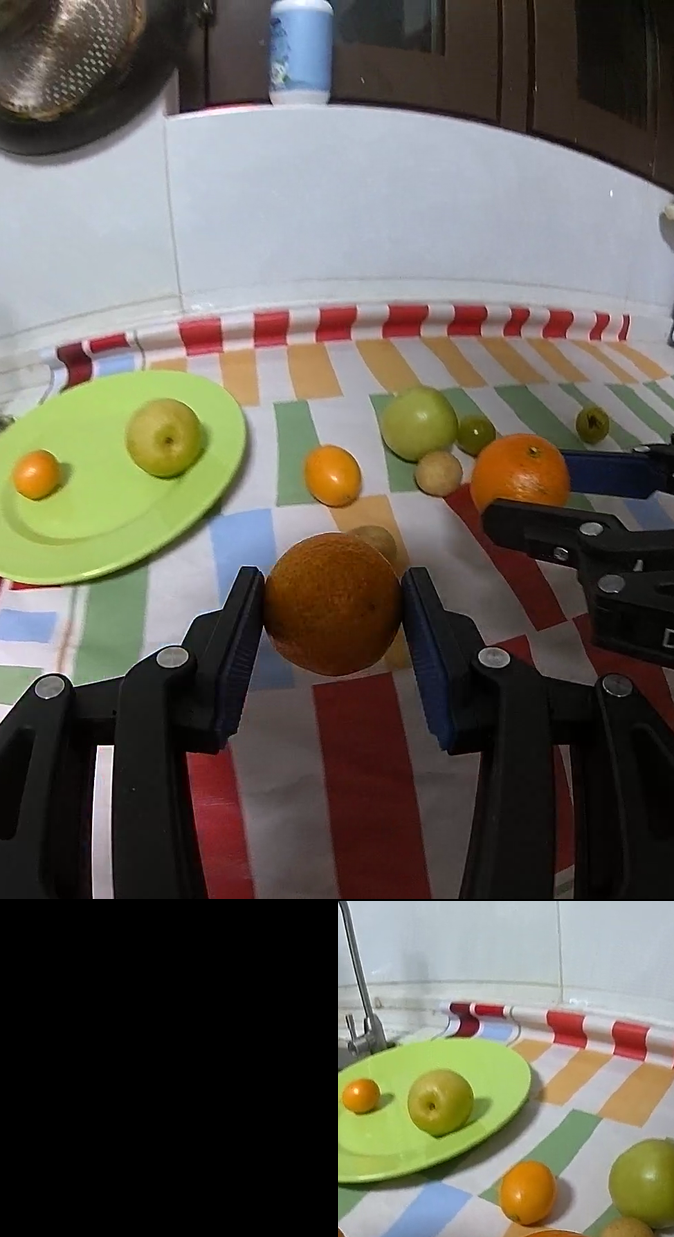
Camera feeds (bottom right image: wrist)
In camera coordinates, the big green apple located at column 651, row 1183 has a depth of 0.18 m.
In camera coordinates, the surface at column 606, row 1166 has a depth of 0.25 m.
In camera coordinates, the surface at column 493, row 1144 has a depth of 0.29 m.
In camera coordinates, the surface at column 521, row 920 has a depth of 0.42 m.
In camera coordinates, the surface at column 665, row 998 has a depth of 0.37 m.
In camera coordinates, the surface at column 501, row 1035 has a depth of 0.48 m.
